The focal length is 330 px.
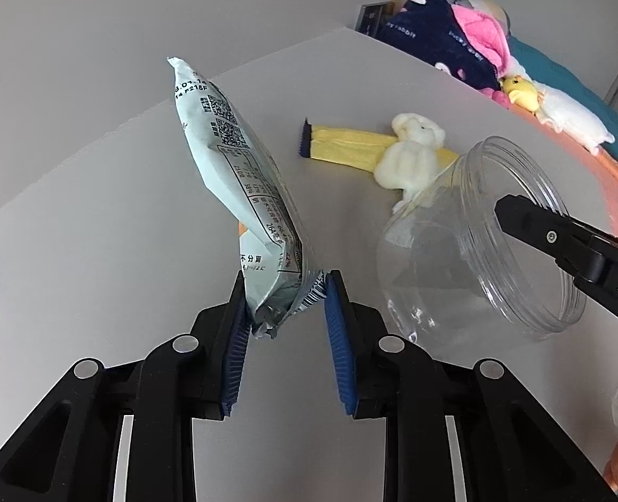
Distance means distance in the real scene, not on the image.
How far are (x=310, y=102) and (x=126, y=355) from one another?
0.830 feet

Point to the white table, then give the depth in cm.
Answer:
(102,217), 16.9 cm

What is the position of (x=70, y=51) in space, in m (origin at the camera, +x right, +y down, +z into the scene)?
(-0.147, -0.118, 0.134)

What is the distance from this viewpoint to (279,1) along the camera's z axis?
10.90 inches

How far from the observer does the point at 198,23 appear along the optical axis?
212mm

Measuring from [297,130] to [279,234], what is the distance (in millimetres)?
177

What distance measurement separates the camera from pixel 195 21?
20.8cm

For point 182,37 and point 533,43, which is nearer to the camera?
point 182,37

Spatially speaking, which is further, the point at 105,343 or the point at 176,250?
the point at 176,250

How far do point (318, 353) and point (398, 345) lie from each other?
0.275 feet

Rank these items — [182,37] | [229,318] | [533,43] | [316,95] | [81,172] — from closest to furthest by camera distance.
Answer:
[229,318] < [81,172] < [182,37] < [316,95] < [533,43]

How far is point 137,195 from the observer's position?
0.183 meters

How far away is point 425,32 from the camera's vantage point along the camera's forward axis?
0.481m

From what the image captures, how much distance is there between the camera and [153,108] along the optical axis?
0.233 metres

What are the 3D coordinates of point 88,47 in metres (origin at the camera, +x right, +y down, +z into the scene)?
(-0.141, -0.125, 0.144)

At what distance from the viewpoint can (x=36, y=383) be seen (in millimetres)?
109

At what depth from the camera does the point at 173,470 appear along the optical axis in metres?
0.045

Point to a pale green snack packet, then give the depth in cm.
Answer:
(235, 168), 10.9 cm

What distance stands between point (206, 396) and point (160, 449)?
2.0cm
